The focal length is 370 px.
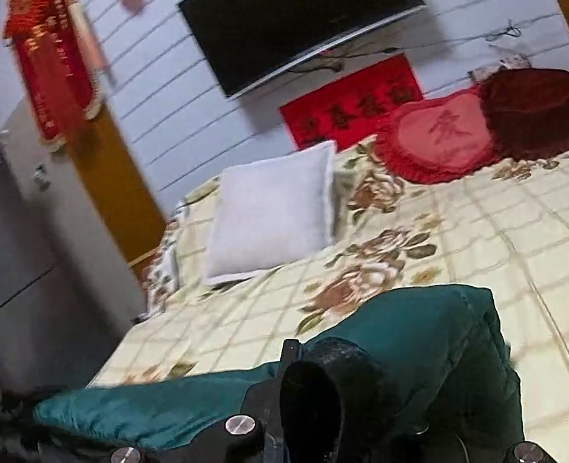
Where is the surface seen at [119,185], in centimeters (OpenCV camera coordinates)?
(-72.5, -21.0, 152.9)

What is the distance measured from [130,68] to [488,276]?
1489 millimetres

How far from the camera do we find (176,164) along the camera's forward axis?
4.829ft

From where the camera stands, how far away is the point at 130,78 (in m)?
1.379

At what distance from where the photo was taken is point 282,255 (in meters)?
0.989

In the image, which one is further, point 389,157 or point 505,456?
point 389,157

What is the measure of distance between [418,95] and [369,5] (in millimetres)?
357

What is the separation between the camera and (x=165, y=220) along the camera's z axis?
1543mm

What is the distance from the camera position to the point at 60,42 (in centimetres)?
132.5

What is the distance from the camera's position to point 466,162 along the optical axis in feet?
3.340

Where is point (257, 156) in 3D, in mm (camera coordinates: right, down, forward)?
(-103, -281, 1389)

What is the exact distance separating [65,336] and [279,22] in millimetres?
1521

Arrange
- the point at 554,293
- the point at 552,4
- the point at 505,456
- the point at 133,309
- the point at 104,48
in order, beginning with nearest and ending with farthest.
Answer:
the point at 505,456 < the point at 554,293 < the point at 552,4 < the point at 104,48 < the point at 133,309

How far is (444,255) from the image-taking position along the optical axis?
59.4 centimetres

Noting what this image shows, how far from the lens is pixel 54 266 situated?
1.497 m

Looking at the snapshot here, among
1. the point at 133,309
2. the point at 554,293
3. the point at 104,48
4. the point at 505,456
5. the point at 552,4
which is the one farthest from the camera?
the point at 133,309

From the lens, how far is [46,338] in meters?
1.309

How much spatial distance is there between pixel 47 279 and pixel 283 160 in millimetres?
1180

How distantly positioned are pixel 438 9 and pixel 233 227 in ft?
3.277

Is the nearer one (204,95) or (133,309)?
(204,95)

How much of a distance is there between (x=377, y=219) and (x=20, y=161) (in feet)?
6.116

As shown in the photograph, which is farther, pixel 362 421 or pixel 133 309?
pixel 133 309

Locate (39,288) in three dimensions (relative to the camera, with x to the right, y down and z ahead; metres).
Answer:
(-1.071, 0.225, 1.359)
